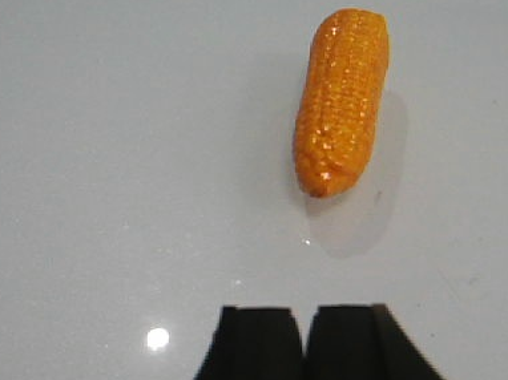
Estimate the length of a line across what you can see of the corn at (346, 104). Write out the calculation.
Real span ~ 3.9 cm
Opposite edges: (302, 97), (379, 110)
Span in pixels = sqrt((379 - 302)**2 + (110 - 97)**2) = 78 px
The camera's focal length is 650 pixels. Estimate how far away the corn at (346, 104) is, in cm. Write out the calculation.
Depth = focal length * real span / span in pixels = 650 * 3.9 / 78 = 32.5 cm
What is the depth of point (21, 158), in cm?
33.8
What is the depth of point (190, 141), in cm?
35.0
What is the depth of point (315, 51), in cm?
34.7
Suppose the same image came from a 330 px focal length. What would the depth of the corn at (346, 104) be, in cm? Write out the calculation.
Depth = focal length * real span / span in pixels = 330 * 3.9 / 78 = 16.5 cm
